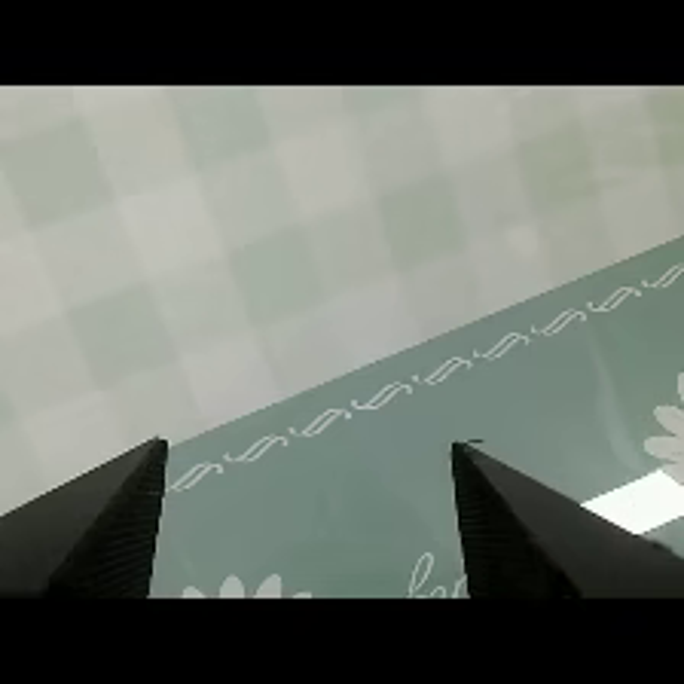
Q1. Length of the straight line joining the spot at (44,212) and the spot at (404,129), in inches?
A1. 6.8

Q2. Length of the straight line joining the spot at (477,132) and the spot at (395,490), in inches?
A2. 7.3

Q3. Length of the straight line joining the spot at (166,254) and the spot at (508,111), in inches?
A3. 7.2

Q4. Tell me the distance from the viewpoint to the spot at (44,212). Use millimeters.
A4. 324

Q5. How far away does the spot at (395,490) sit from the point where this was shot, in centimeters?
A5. 38.3

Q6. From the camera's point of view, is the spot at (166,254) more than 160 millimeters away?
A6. Yep

